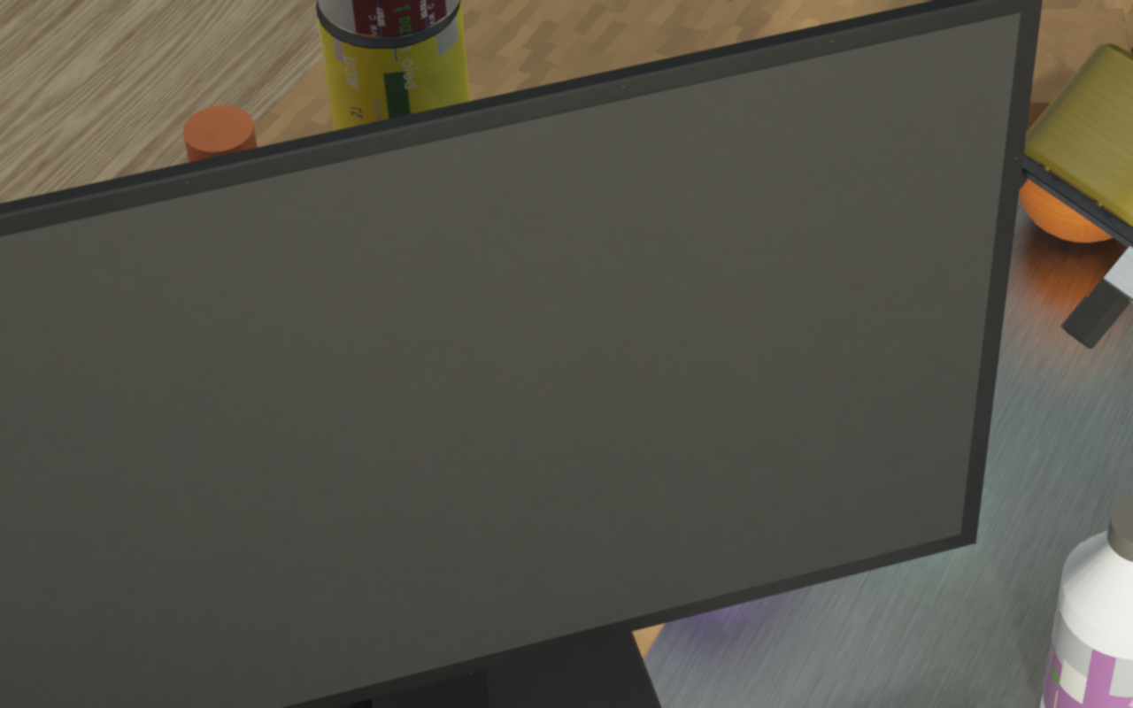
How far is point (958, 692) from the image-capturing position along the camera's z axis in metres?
1.212

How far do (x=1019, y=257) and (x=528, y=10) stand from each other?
1.226 feet

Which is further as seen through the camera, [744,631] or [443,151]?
[744,631]

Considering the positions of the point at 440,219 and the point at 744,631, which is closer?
the point at 440,219

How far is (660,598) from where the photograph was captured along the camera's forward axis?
3.751 ft

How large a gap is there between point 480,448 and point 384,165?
16.7 centimetres

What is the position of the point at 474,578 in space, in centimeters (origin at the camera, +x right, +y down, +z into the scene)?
(-4.1, 9.9, 109.4)

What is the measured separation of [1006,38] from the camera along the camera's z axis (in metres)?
0.956

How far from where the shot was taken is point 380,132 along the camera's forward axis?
90.2cm

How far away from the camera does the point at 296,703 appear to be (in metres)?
1.121

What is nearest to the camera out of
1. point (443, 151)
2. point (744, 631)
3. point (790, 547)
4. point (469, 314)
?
point (443, 151)

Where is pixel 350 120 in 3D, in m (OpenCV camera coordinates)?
(-0.100, -0.108, 1.146)

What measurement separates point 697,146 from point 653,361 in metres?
0.115

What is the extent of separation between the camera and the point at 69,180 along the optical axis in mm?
2890

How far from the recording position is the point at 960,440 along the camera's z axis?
1124mm

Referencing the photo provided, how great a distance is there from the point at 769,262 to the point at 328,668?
28.0cm

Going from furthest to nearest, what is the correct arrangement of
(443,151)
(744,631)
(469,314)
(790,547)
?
(744,631), (790,547), (469,314), (443,151)

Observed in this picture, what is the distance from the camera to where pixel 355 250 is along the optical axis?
0.938m

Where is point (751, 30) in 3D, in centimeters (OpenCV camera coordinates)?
(11.8, -20.6, 157.3)

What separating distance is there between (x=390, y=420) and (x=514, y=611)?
150 millimetres

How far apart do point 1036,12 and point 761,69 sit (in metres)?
0.112

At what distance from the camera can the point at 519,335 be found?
3.265 ft
